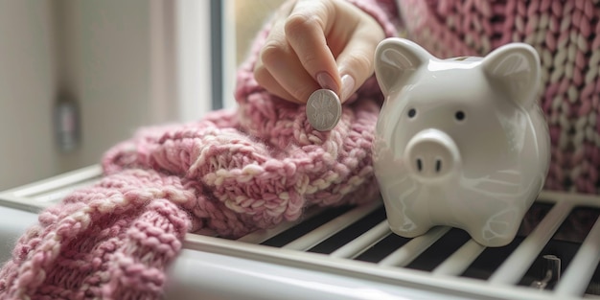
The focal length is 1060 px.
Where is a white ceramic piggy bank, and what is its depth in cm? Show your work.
Pixel: (459, 140)
Edge pixels: (446, 59), (478, 242)
Span in the image = sqrt((478 - 446)^2 + (242 - 59)^2) = 186 px
Physical span ≈ 10.0 cm
Distance from the camera = focal length * physical span / span in the image = 1060 * 10.0 / 186 = 57.0 cm
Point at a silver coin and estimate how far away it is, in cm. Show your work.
Pixel: (323, 109)
Edge pixels: (323, 130), (324, 88)
Span in the image = sqrt((324 - 323)^2 + (130 - 88)^2) = 42 px
Physical span ≈ 2.4 cm
Distance from the camera = focal length * physical span / span in the image = 1060 * 2.4 / 42 = 60.6 cm
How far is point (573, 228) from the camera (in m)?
0.657
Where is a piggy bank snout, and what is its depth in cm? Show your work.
Pixel: (431, 154)
Edge pixels: (404, 155), (459, 154)
Span in the image = sqrt((459 - 404)^2 + (155 - 154)^2) = 55 px
Physical span ≈ 2.8 cm
Distance from the camera = focal length * physical span / span in the image = 1060 * 2.8 / 55 = 54.0 cm
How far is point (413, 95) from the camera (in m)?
0.577
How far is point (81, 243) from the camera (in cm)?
58.0
